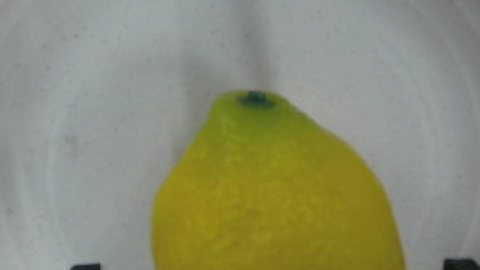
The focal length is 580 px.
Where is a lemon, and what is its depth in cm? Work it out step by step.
Location: (279, 254)
Edge pixels: (152, 229), (396, 229)
Size in pixels = 396 − 152 = 244 px
Physical size ≈ 5.4 cm
Distance = focal length × physical size ÷ size in pixels = 580 × 5.4 ÷ 244 = 12.8 cm
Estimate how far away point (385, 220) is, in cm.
12.7
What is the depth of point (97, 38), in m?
0.16
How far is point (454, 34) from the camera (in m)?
0.16
